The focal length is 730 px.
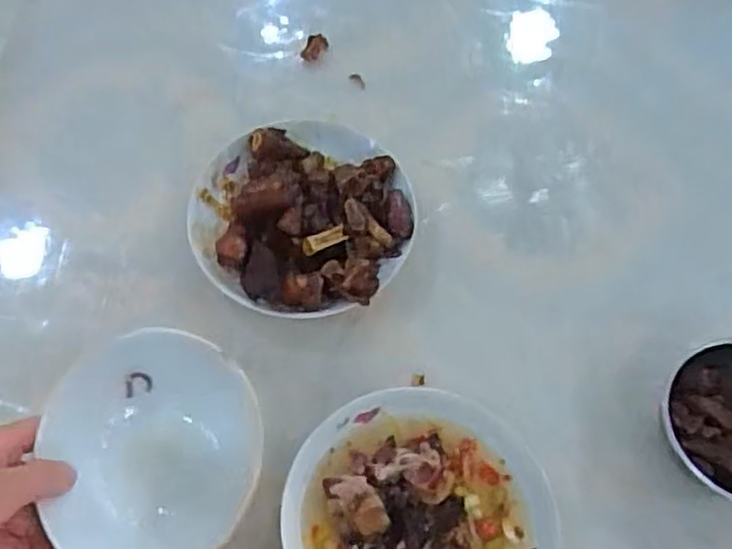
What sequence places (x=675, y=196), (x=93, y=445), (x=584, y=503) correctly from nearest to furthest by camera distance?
(x=93, y=445), (x=584, y=503), (x=675, y=196)

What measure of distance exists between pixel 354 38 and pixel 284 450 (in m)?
0.377

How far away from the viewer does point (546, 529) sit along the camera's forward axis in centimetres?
47.1

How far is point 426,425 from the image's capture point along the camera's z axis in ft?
1.614

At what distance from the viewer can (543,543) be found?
1.528 ft

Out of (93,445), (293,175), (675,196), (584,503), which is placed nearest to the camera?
(93,445)

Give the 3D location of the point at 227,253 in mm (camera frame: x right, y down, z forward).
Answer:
(-100, -15, 514)

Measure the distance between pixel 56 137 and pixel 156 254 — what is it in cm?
16.7

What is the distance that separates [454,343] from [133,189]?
0.957 ft

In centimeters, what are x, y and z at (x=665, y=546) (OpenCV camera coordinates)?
(19.1, 17.5, 49.3)

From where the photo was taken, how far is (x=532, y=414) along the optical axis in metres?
0.522

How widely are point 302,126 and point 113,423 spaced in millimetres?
276

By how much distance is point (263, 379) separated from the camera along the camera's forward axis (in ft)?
1.688

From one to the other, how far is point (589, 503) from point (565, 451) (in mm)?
36

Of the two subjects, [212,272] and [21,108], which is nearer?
[212,272]

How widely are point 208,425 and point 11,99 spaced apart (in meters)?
0.392

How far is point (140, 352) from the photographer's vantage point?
43.5 centimetres

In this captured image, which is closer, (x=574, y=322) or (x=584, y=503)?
(x=584, y=503)

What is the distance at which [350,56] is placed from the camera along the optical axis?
2.145 ft

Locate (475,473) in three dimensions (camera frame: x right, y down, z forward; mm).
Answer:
(69, 128, 480)

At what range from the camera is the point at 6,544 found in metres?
0.383

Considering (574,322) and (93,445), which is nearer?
(93,445)

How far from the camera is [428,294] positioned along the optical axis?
55.2 cm
